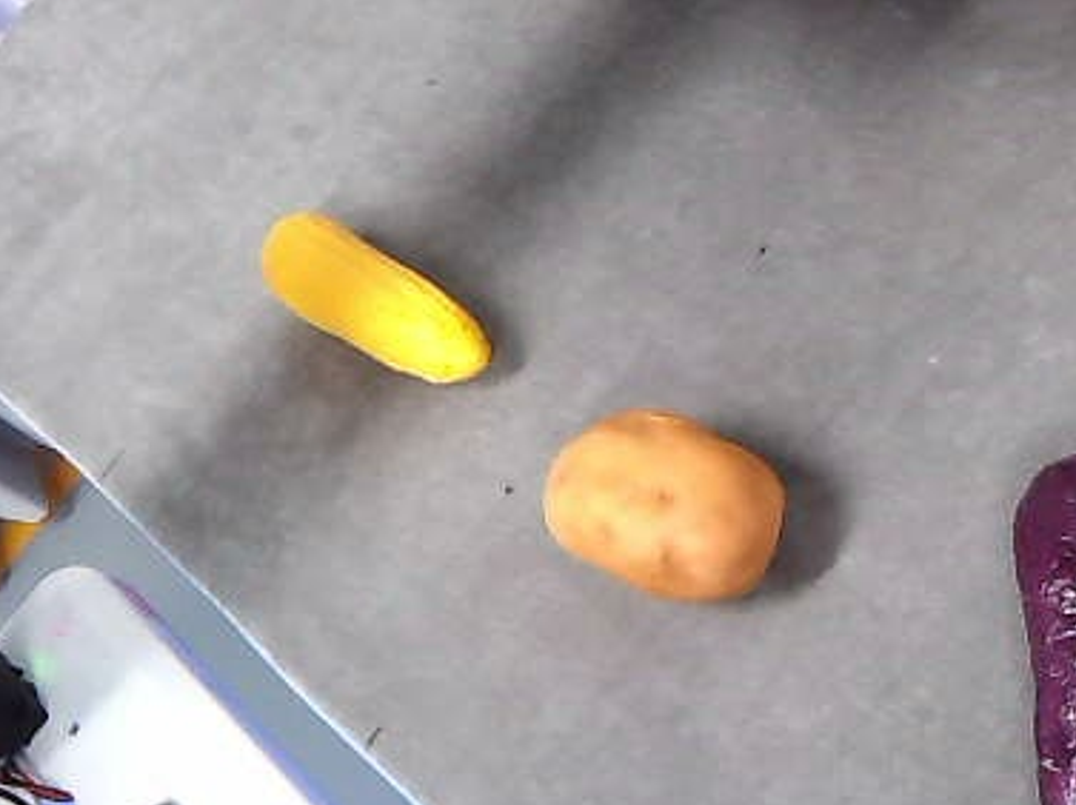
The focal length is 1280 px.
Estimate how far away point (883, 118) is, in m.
0.52
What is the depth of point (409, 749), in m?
0.50
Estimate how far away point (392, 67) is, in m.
0.64
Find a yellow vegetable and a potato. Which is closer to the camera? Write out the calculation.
Yellow vegetable: at (363, 298), depth ≈ 54.2 cm
Potato: at (663, 503), depth ≈ 43.0 cm
Compare the depths: 43.0 < 54.2
Closer to the camera: potato
